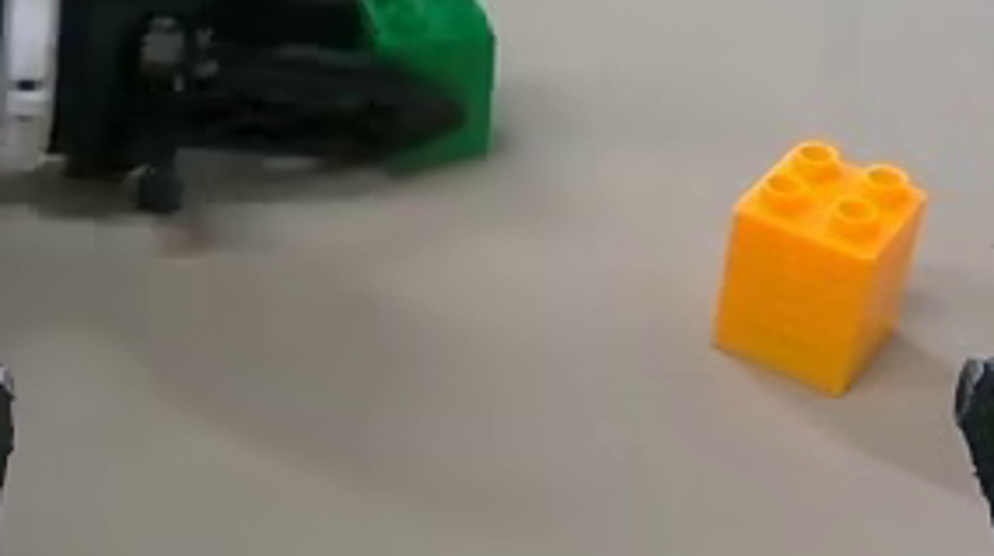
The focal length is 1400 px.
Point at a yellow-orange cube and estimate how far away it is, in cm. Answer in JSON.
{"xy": [831, 225], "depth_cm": 29.6}
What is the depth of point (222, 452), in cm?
28.8
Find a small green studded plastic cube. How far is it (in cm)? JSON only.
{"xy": [432, 29], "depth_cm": 37.1}
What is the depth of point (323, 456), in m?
0.29
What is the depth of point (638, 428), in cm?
29.6
